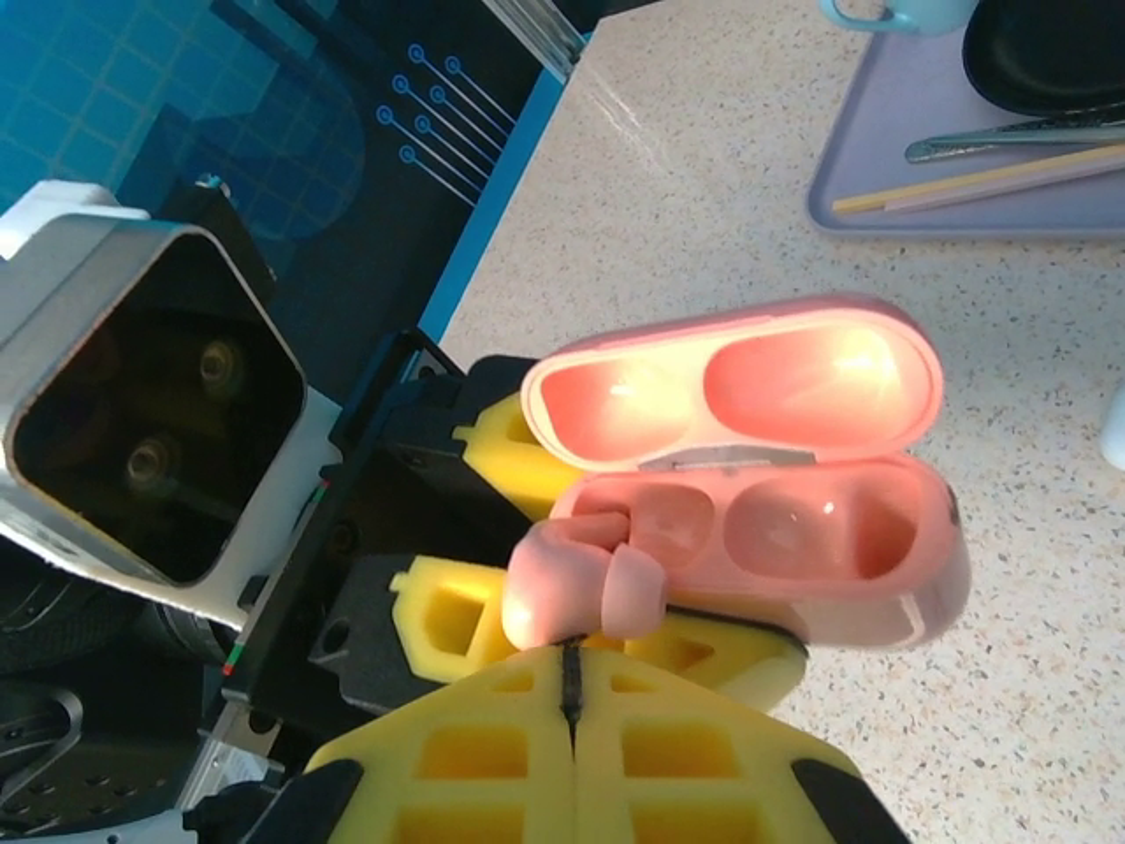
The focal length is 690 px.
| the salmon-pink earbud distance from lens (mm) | 92 |
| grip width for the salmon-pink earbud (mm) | 22 |
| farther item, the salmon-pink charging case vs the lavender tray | lavender tray |
